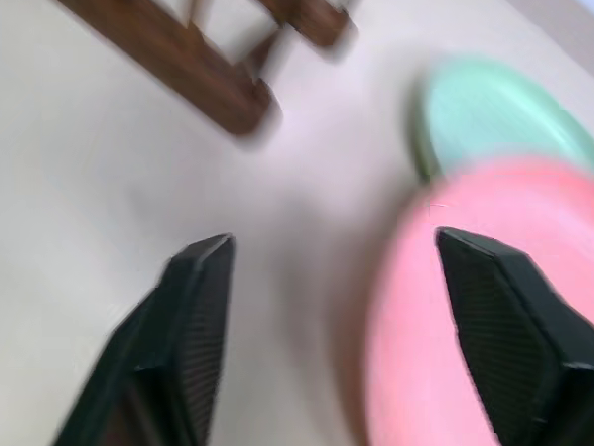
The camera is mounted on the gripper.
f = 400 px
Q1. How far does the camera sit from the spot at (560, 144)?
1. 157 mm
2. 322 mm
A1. 2

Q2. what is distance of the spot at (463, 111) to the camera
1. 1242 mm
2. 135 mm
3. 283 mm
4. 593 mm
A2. 3

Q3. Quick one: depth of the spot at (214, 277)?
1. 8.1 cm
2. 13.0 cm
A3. 1

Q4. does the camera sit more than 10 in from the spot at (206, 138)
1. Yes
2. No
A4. 2

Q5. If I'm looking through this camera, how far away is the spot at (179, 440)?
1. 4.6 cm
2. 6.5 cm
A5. 2

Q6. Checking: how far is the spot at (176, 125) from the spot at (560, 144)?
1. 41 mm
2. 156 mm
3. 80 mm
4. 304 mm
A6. 4

